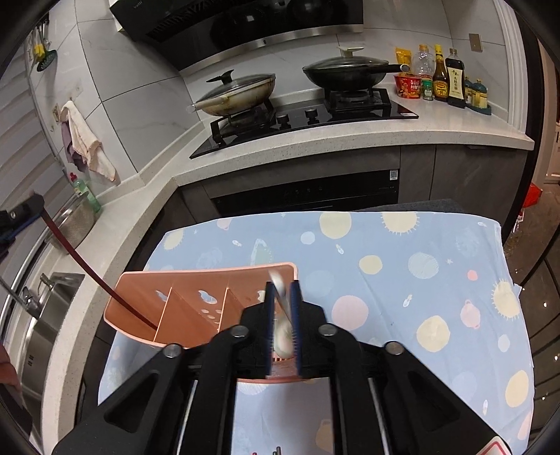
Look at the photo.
the bench @ column 437, row 245/pixel column 263, row 236 farther from lens	pixel column 263, row 236
direct distance the bench @ column 437, row 245–the pink perforated utensil caddy @ column 196, row 308	340 millimeters
which farther pixel column 390, row 230 or the pink perforated utensil caddy @ column 196, row 308	pixel column 390, row 230
pixel column 390, row 230 / pixel column 263, row 267 distance	248 millimeters
camera distance pixel column 141, row 247 minus pixel column 263, row 267	314 millimeters
viewer distance to pixel column 291, row 365	142 millimeters
distance between pixel column 230, row 192 and pixel column 360, row 367	644 millimeters
farther item, pixel column 360, row 367 vs pixel column 230, row 192	pixel column 230, row 192
